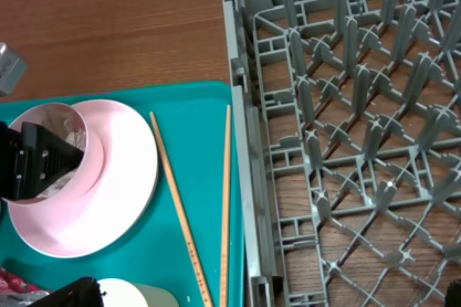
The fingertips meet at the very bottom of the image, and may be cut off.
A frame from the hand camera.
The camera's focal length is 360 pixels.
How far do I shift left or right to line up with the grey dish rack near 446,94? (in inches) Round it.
7 in to the right
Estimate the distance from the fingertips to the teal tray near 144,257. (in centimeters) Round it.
32 cm
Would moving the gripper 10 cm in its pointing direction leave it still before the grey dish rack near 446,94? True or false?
true
